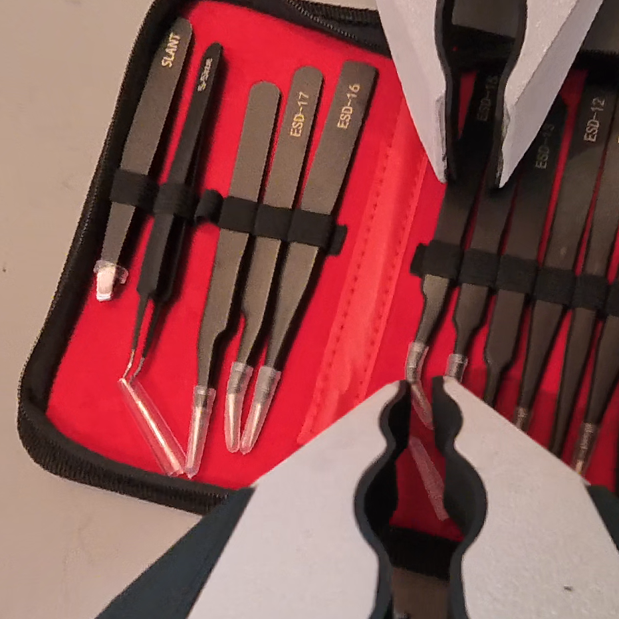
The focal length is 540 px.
3D dist the spot at (456,54) to the spot at (556,55) (inches): 2.0
the spot at (470,415) vs the spot at (364,320) farther: spot at (364,320)
the spot at (330,400) camera distance (inches): 6.3
d(the spot at (470,415), the spot at (330,400)) (inches): 2.3
the spot at (556,55) depth estimate (inches): 5.6
